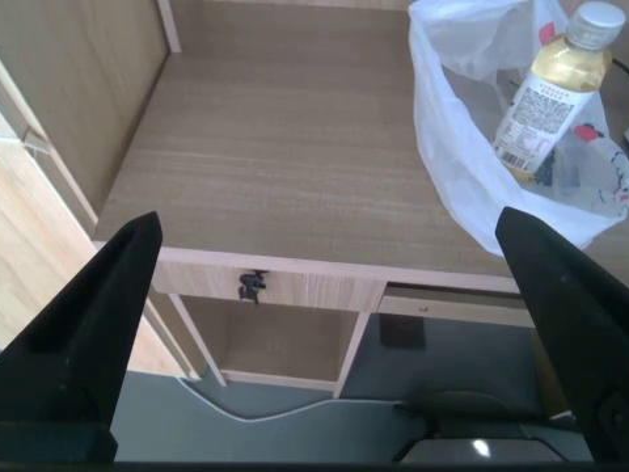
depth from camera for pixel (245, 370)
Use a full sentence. Pixel (245, 370) sits 0.96 m from the camera.
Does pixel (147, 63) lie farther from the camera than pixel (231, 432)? No
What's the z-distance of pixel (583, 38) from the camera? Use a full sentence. The distance between the lens and pixel (583, 38) is 0.39 m.
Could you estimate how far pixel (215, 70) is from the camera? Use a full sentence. In camera coordinates, pixel (215, 70) has a depth of 0.60 m.
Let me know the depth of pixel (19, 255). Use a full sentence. In this image, the depth of pixel (19, 255) is roughly 0.54 m.
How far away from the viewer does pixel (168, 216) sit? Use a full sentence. The image puts pixel (168, 216) at a depth of 0.46 m.
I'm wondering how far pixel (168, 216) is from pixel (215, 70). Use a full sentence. The distance from pixel (215, 70) to pixel (168, 216) is 0.26 m.
